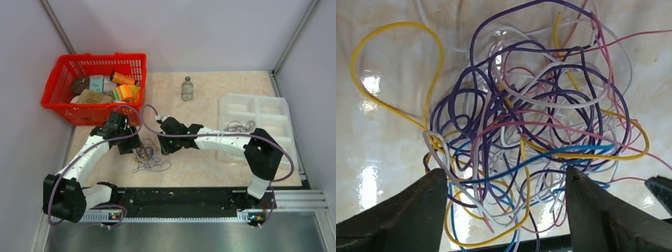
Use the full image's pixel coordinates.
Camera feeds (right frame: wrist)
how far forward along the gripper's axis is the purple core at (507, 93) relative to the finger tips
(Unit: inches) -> 2.9
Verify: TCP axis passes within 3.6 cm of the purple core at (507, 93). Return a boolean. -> true
